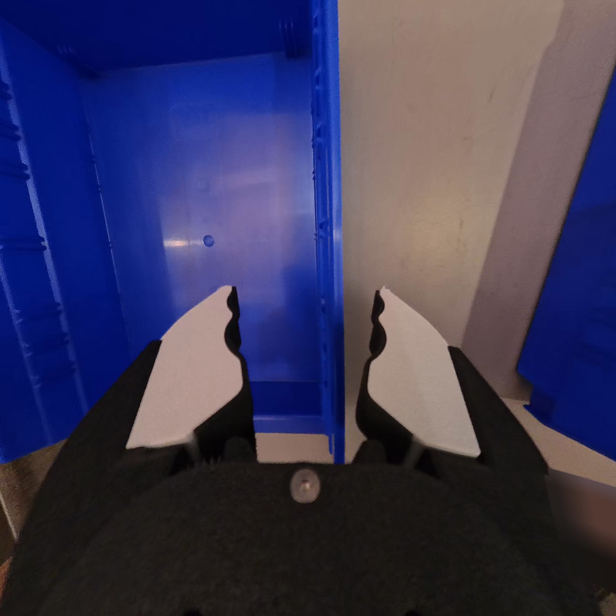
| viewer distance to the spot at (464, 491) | 0.05 meters |
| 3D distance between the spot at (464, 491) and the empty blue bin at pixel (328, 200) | 0.11 meters |
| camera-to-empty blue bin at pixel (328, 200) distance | 0.12 meters |
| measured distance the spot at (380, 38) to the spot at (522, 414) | 0.32 meters |
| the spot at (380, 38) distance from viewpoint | 0.18 meters |
